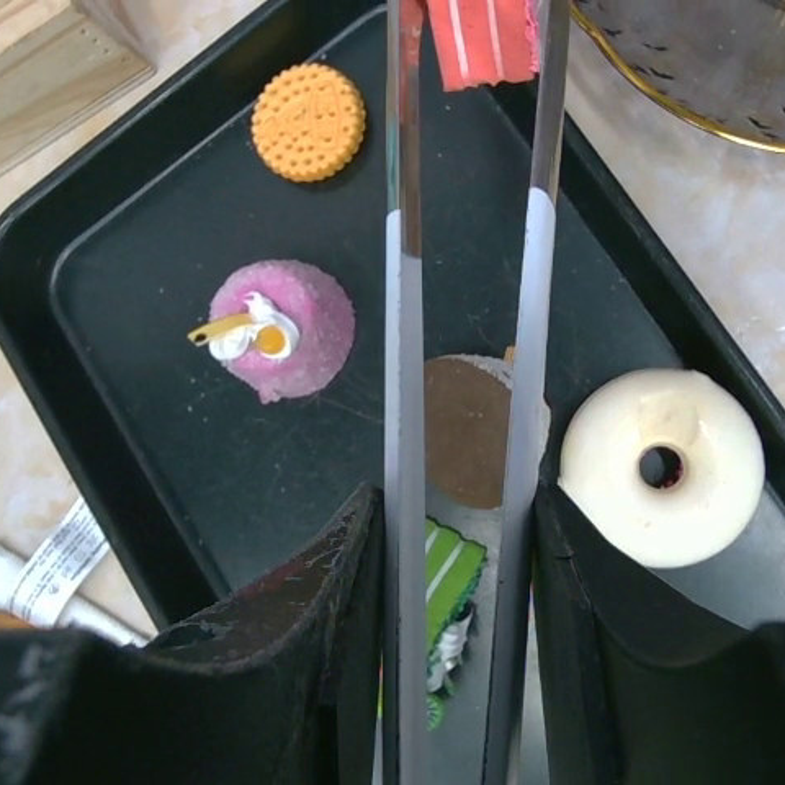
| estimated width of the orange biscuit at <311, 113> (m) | 0.048 |
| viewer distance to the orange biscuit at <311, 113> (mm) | 286 |
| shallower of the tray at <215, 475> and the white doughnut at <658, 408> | white doughnut |
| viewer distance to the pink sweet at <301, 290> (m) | 0.267 |
